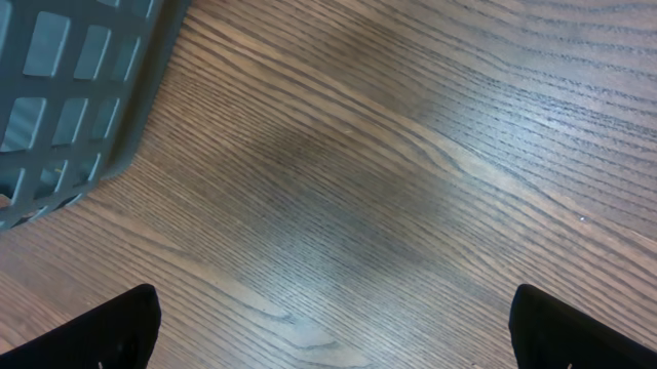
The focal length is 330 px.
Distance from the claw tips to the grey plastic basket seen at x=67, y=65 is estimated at 15.4 cm.
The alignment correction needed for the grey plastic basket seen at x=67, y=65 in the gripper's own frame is 11.7 cm to the left and 5.6 cm up.
